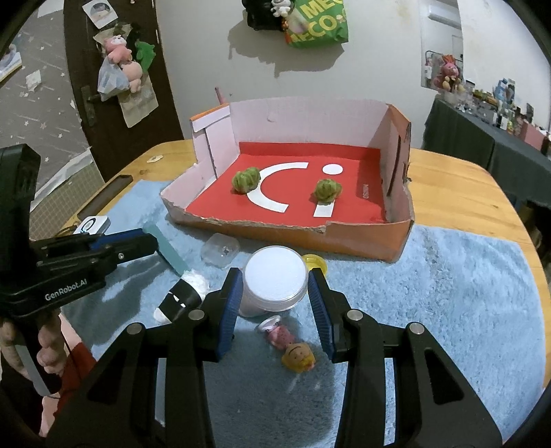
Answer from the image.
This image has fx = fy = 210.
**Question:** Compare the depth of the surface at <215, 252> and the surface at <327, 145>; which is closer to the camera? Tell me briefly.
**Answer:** The closer one is the surface at <215, 252>.

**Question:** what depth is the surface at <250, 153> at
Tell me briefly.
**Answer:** The depth is 39.2 cm.

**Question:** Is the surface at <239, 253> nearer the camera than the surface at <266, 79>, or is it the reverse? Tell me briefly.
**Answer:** The surface at <239, 253>, by the look of it.

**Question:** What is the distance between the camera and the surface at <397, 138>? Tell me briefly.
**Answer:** 21.7 cm from the camera.

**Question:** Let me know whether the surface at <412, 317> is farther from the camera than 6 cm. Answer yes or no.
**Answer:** Yes

